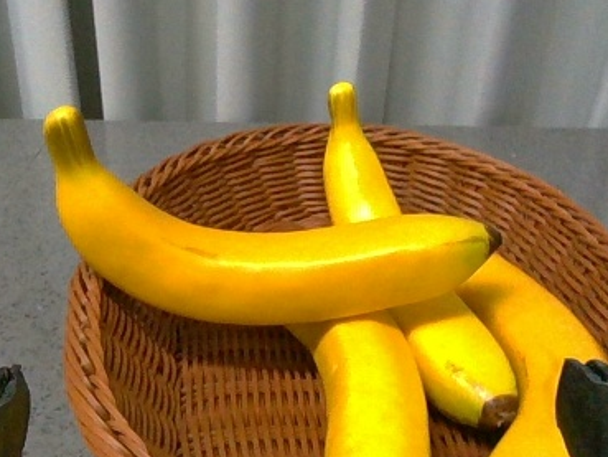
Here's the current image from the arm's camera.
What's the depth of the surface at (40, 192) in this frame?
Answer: I'd estimate 48.5 centimeters.
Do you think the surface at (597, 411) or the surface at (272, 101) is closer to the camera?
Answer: Closer: the surface at (597, 411)
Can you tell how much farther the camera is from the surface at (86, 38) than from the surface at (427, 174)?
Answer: Approximately 17.8 centimeters.
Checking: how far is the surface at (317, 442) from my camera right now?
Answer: The surface at (317, 442) sits about 28.8 centimeters away.
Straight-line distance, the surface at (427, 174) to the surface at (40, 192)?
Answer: approx 28.5 centimeters
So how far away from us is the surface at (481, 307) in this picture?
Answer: Estimated at 32.8 centimeters.
